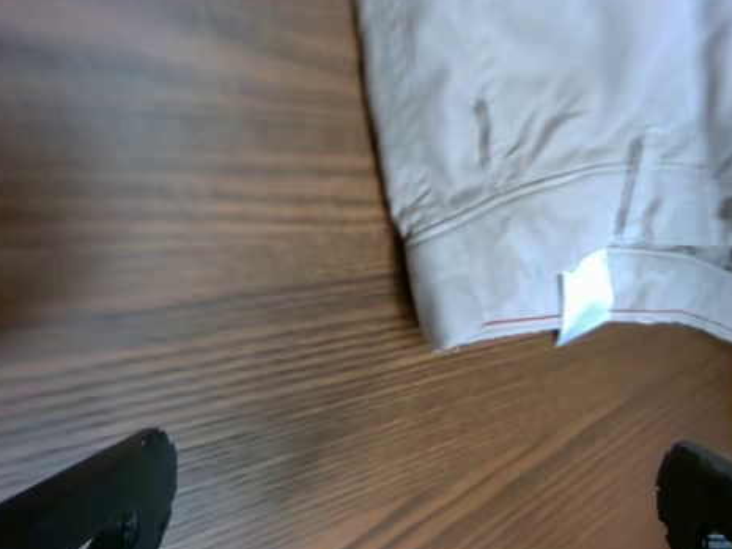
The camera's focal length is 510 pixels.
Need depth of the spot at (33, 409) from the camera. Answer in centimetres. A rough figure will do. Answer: 13
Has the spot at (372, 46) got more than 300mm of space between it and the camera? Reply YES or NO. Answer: NO
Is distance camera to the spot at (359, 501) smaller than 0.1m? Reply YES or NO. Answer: NO
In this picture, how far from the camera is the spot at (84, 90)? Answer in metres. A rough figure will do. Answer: 0.12
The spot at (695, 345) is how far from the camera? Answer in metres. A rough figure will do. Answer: 0.30
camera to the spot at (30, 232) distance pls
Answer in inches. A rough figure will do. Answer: 5
